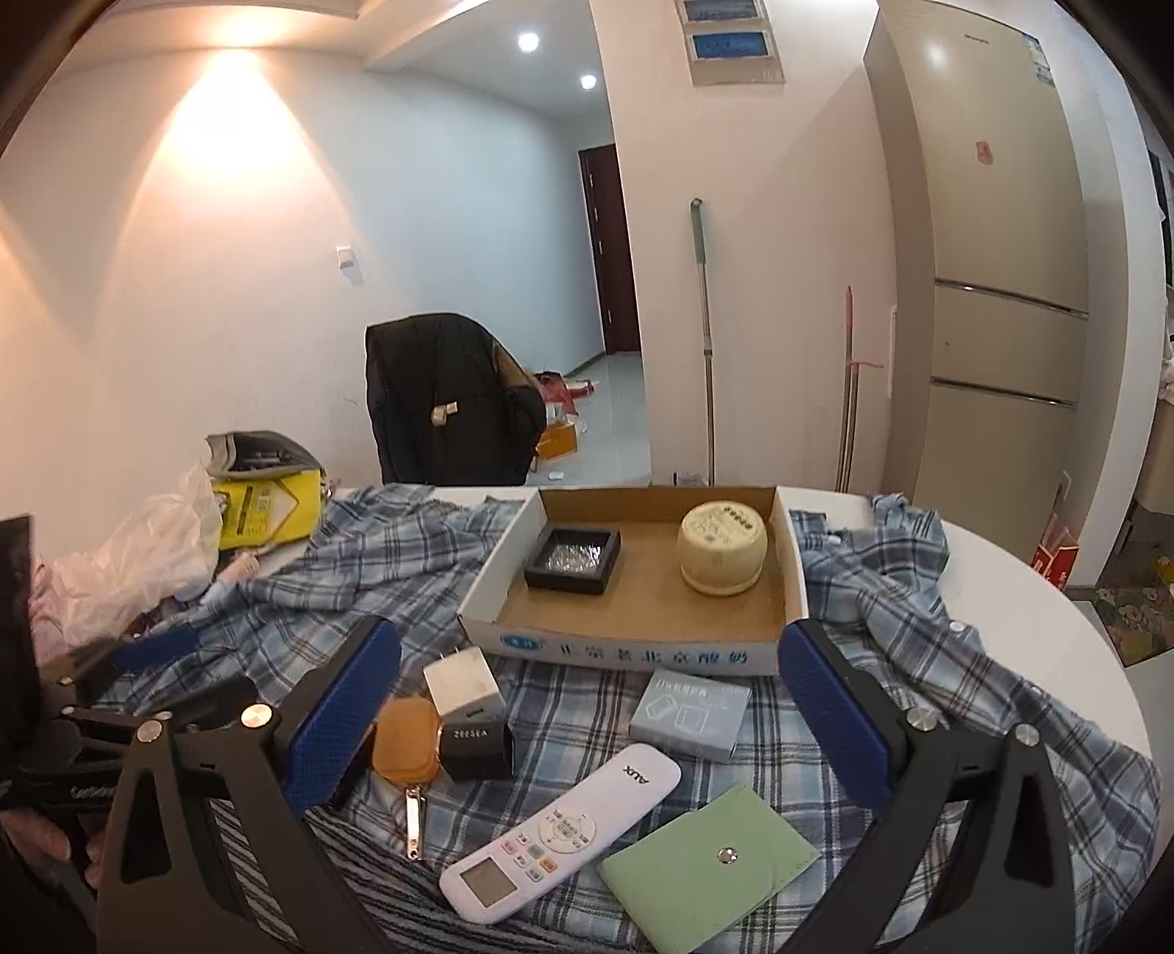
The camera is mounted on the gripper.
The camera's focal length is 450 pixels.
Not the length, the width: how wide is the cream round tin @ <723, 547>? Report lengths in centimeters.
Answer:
7.2 centimeters
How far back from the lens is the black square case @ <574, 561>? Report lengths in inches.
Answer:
I'd say 15.4 inches.
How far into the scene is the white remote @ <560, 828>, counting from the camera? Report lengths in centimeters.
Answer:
The white remote @ <560, 828> sits about 18.5 centimeters away.
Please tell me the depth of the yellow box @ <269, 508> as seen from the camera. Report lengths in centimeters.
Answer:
That's 54.9 centimeters.
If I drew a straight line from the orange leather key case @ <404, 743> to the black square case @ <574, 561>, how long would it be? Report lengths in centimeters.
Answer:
They're about 21.1 centimeters apart.
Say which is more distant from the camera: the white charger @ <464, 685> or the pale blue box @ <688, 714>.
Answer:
The white charger lies farther out.
